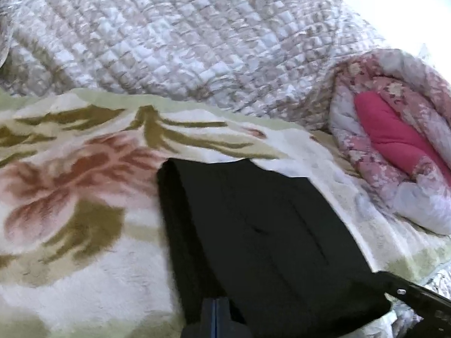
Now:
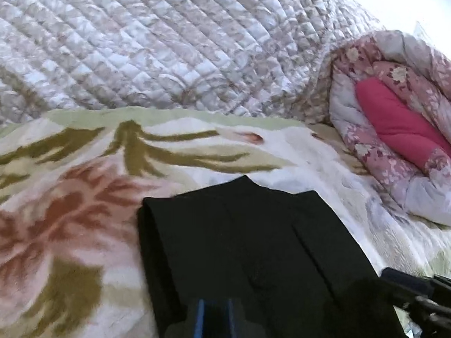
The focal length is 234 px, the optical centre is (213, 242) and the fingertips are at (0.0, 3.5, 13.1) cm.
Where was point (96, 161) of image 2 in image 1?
[119, 133]
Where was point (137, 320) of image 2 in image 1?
[153, 251]
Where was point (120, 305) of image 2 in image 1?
[138, 239]
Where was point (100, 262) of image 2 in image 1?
[123, 204]
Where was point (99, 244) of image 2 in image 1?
[122, 192]
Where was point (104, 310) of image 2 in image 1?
[123, 242]
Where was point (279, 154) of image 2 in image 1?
[279, 148]
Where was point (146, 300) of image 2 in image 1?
[163, 237]
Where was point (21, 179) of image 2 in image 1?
[48, 139]
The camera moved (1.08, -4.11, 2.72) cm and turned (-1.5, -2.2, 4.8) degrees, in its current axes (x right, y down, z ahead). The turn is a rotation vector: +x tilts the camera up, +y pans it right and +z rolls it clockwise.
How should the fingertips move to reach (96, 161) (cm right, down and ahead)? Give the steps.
Match in image 1: (119, 133)
Lens distortion: too large to triangulate
Estimated depth ≈ 21.7 cm
Right of the camera ≈ -12.5 cm
Down from the camera ≈ -8.7 cm
Offset = (right, down, depth) - fingertips = (-12.5, -8.7, 21.7) - (0.0, 3.5, 13.1) = (-12.5, -12.2, 8.6) cm
Between the fingers? no
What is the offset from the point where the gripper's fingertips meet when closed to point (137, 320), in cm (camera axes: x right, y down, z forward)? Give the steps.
Match in image 1: (153, 251)
Lens distortion: too large to triangulate
Estimated depth ≈ 12.9 cm
Right of the camera ≈ -4.6 cm
Down from the camera ≈ 4.7 cm
Offset = (right, down, depth) - fingertips = (-4.6, 4.7, 12.9) - (0.0, 3.5, 13.1) = (-4.6, 1.2, -0.2) cm
Between the fingers? maybe
